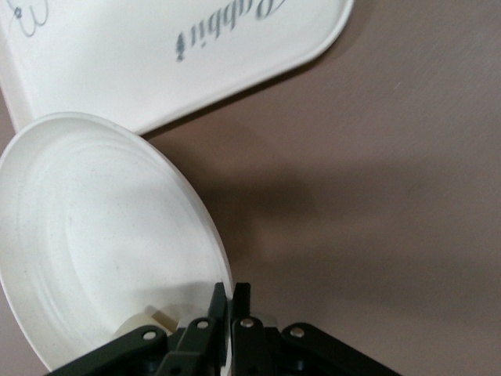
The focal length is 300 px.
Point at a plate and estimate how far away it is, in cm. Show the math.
Position in the image: (110, 239)
Opposite edges: (59, 114), (130, 316)
Span in the image = √((130 − 59)² + (316 − 114)²) = 214 px
Real span ≈ 13.5 cm
Depth = focal length × real span ÷ span in the image = 300 × 13.5 ÷ 214 = 18.9 cm
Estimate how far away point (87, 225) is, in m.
0.20
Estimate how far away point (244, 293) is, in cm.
14.6
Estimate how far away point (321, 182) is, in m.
0.18
